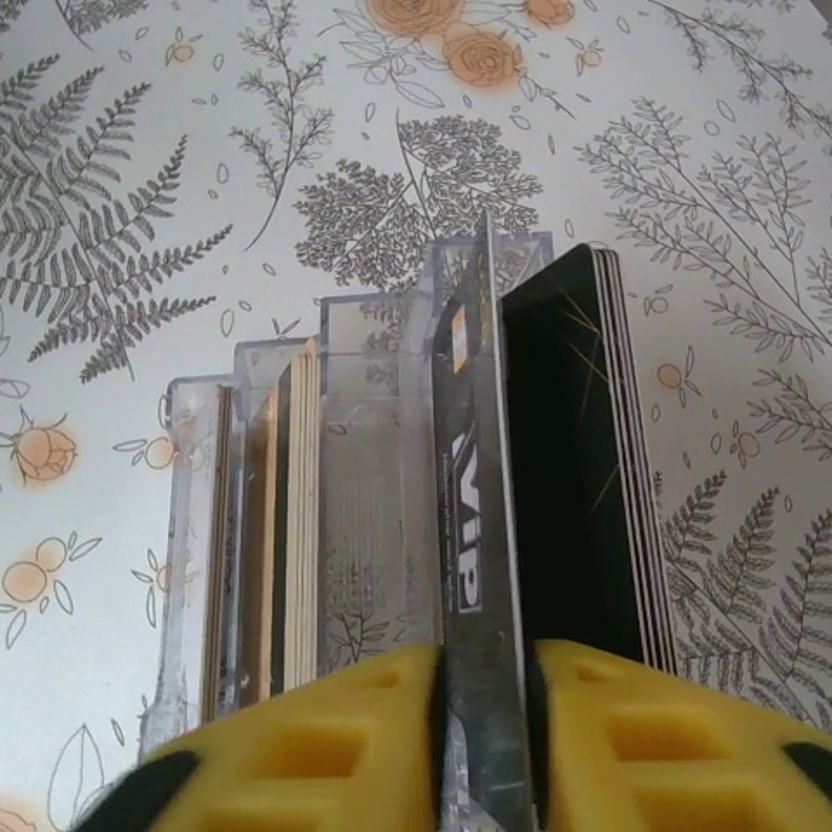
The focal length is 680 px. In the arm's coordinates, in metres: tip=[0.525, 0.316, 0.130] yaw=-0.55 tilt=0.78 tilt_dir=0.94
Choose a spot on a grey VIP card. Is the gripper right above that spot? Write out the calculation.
Grey VIP card: pixel (479, 572)
Spot straight below the gripper: (488, 673)
Offset right in the picture ~ -0.001 m
Offset up in the picture ~ 0.013 m
Picture right, in the arm's axes = (cos(yaw), sin(yaw)) = (cos(-0.55), sin(-0.55)) = (0.853, -0.523)
Picture up, in the arm's axes = (-sin(yaw), cos(yaw)) = (0.523, 0.853)
Move = offset right * picture right + offset up * picture up = -0.001 * (0.853, -0.523) + 0.013 * (0.523, 0.853) = (0.006, 0.012) m
Target = tip + move = (0.525, 0.316) + (0.006, 0.012) = (0.531, 0.328) m
Distance to move = sqrt(0.006**2 + 0.012**2) = 0.013 m
Lined up (within 0.02 m)? 0.013 < 0.02, so yes
